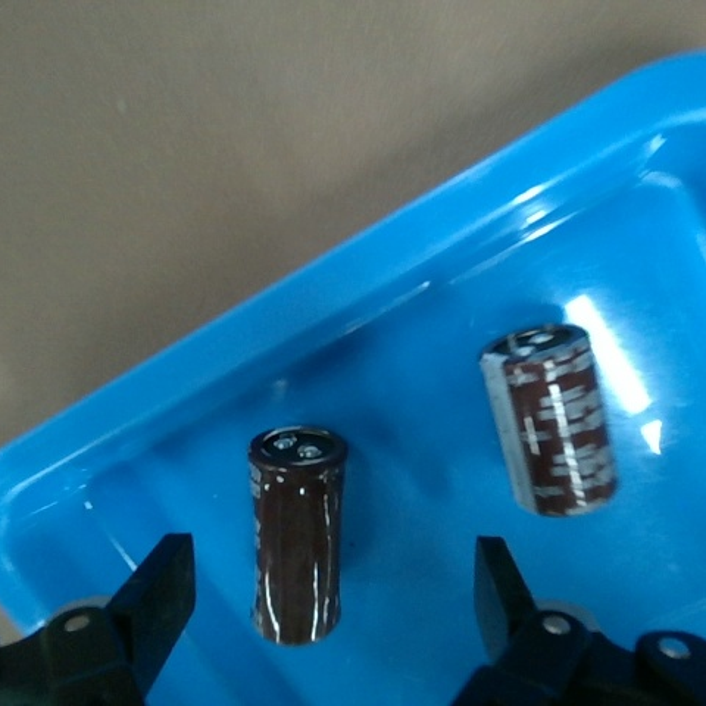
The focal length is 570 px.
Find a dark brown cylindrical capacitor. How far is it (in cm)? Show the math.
Pixel: (297, 462)
Endpoints: (297, 427), (297, 643)
Apparent size = 643 − 427 = 216 px
Actual size ≈ 6.6 cm
Depth = focal length × actual size / apparent size = 570 × 6.6 / 216 = 17.4 cm
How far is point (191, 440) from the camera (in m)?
0.188
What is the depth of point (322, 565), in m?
0.166
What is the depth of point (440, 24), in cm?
14.9
